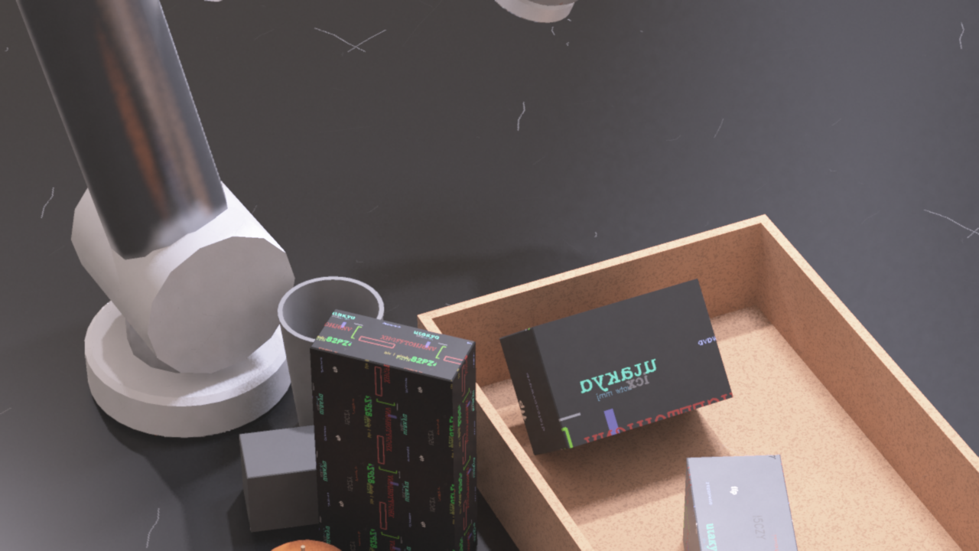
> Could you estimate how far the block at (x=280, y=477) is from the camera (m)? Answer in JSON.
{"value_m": 1.92}
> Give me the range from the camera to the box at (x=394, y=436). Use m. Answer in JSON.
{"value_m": 1.85}
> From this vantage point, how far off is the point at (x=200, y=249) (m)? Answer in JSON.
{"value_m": 1.94}
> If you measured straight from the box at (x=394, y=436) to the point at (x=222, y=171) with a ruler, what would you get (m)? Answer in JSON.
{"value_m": 0.46}
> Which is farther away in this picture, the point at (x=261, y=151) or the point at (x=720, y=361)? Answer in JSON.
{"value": "point at (x=261, y=151)"}
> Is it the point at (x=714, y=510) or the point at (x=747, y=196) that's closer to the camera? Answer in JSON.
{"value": "point at (x=714, y=510)"}
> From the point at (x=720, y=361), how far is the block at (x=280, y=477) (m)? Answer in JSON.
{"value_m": 0.30}
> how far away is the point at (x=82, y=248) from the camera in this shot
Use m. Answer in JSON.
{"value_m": 2.01}
